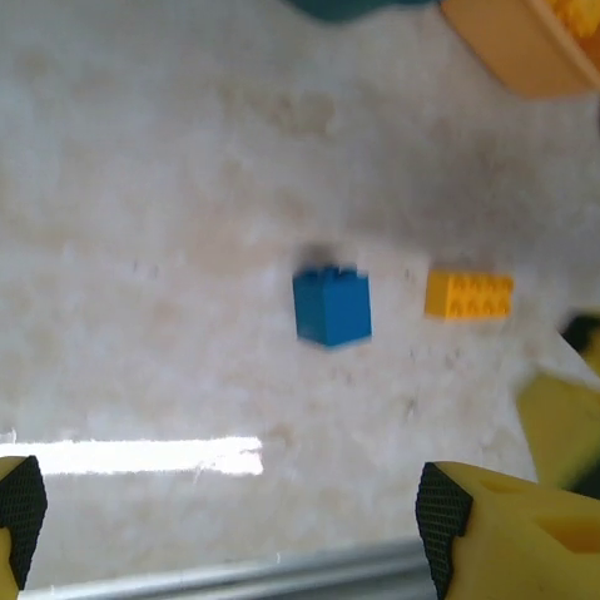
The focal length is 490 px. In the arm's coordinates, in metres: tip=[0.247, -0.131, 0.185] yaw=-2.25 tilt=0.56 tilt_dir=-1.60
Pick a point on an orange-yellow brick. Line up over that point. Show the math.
Orange-yellow brick: pixel (469, 296)
Going straight down, the gripper lands at: (75, 332)
Gap right in the picture ≈ 0.255 m
Gap up in the picture ≈ 0.011 m
Picture right, in the arm's axes = (cos(yaw), sin(yaw)) = (cos(-2.25), sin(-2.25)) = (-0.628, -0.778)
Picture up, in the arm's axes = (-sin(yaw), cos(yaw)) = (0.778, -0.628)
Move = gap right * picture right + gap up * picture up = 0.255 * (-0.628, -0.778) + 0.011 * (0.778, -0.628) = (-0.152, -0.205) m
Goal = tip + move = (0.247, -0.131) + (-0.152, -0.205) = (0.095, -0.336) m
Length of the move = sqrt((-0.152)^2 + (-0.205)^2) = 0.255 m
Lined up before the move (within 0.02 m)? 0.255 >= 0.02, so no
